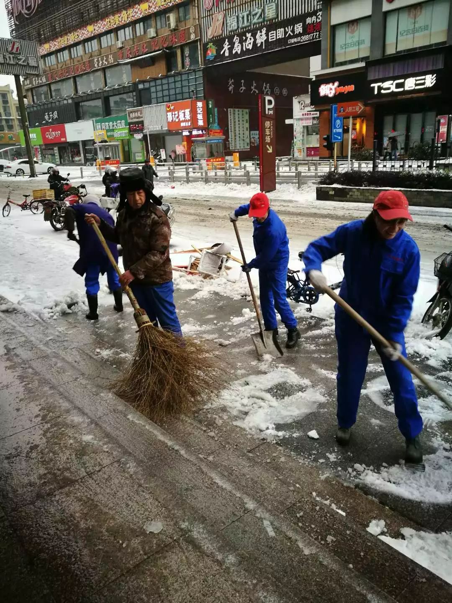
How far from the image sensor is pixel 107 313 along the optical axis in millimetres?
6246

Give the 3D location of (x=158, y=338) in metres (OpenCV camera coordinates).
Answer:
(-0.59, 0.32, 3.86)

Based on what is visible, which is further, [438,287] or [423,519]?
[438,287]

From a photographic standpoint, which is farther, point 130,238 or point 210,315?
point 210,315

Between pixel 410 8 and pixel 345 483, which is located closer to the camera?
pixel 345 483

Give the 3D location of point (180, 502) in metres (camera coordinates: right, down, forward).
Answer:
(-0.27, 1.21, 2.67)

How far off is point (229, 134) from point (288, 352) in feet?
138

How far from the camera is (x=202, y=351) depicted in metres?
4.27

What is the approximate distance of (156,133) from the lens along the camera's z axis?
45.7 m

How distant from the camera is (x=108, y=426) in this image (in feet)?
11.4

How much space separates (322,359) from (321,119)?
1202 inches

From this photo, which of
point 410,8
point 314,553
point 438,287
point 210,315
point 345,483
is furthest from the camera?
point 410,8

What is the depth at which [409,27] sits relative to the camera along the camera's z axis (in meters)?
24.9

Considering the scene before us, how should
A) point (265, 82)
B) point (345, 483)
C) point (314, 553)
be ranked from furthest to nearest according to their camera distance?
1. point (265, 82)
2. point (345, 483)
3. point (314, 553)

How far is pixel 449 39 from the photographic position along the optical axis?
23.3 meters

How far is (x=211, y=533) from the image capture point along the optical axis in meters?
2.43

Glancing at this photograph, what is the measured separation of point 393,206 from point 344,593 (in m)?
2.03

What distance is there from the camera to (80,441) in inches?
130

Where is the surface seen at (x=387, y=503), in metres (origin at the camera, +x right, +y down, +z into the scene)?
(0.97, 1.21, 2.66)

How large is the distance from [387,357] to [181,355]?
1.81 metres

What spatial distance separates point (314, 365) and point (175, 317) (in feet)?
4.83

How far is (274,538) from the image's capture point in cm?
238

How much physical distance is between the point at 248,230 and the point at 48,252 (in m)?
4.79
